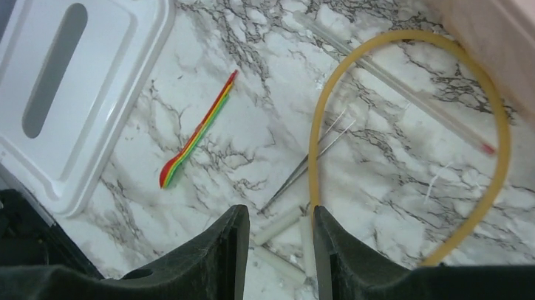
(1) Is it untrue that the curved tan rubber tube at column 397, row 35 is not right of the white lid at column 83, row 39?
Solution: yes
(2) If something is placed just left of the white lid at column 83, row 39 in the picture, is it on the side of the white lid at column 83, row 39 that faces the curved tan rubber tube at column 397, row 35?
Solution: no
